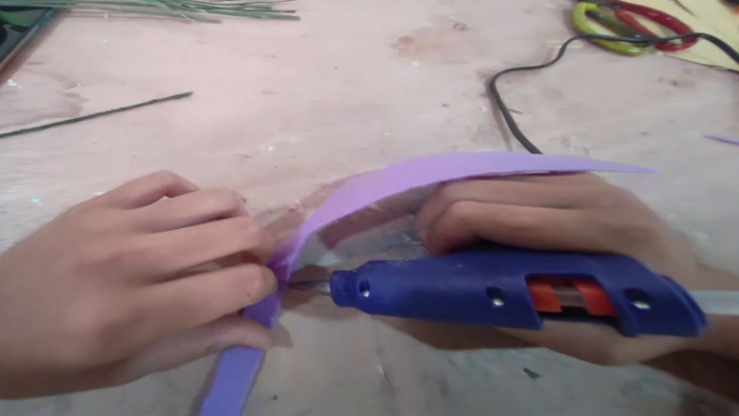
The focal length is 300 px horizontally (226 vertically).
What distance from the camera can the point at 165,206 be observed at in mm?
100

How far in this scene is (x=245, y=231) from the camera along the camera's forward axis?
10.9cm

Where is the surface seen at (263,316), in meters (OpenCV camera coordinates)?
(-0.051, 0.070, 0.152)

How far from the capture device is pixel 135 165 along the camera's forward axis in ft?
0.485

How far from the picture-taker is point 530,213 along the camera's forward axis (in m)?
0.146

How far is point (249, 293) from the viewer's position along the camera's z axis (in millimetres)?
104

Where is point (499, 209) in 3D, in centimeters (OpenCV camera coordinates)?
(4.8, -0.1, 14.8)

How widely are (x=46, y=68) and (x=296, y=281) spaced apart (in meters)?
0.263

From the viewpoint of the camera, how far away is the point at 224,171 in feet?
0.555

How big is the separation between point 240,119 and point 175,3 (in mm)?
159

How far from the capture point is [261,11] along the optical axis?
21.4 centimetres

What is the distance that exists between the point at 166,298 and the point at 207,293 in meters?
0.013

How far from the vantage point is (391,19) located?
0.266m

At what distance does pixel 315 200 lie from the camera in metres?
0.185

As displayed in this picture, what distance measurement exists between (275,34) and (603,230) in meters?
0.258

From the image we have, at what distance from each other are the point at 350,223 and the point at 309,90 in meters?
0.133

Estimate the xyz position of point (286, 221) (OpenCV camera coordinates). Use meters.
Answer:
(-0.047, 0.012, 0.175)
